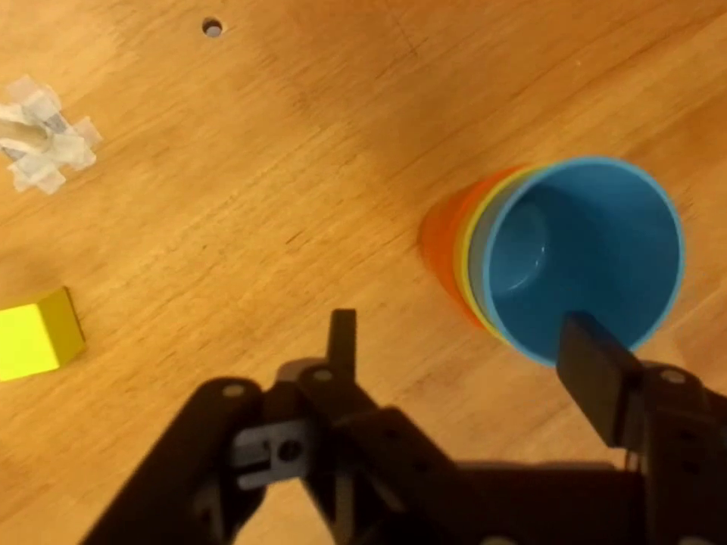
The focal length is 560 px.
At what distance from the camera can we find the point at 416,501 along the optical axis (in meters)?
0.078

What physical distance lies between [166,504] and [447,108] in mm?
263

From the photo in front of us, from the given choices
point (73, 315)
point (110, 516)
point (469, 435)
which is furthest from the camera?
point (469, 435)

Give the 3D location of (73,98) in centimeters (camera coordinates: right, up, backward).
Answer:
(-13.9, 8.4, -26.5)

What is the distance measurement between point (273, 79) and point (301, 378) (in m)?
0.203

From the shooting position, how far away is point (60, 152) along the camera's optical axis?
27.0 centimetres

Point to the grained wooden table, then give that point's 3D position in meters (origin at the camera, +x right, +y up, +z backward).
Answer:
(248, 227), at (-0.062, 0.024, -0.298)

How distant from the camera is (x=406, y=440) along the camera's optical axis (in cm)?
9.3

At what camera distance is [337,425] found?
10.1 centimetres

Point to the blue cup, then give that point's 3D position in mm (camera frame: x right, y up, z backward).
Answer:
(600,241), at (106, 14, -252)

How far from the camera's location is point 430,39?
0.958 ft

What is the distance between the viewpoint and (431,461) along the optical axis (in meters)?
0.088

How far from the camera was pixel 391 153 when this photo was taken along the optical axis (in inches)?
11.94

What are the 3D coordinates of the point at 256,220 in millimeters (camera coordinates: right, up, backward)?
(-58, 28, -298)

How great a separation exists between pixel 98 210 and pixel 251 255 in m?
0.080

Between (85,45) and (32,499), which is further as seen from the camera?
(32,499)

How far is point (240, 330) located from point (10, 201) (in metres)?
0.131

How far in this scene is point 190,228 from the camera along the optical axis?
29.2 centimetres

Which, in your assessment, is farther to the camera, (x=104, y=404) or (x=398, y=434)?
(x=104, y=404)

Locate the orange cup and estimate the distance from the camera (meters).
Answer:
(439,241), 0.274 meters
